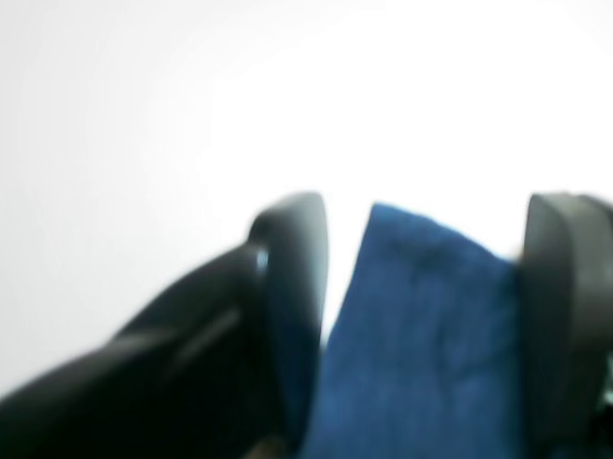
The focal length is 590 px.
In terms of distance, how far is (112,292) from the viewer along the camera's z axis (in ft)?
0.432

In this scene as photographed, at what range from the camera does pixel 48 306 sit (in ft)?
0.434

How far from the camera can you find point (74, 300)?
0.132 metres

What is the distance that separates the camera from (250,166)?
0.141 m
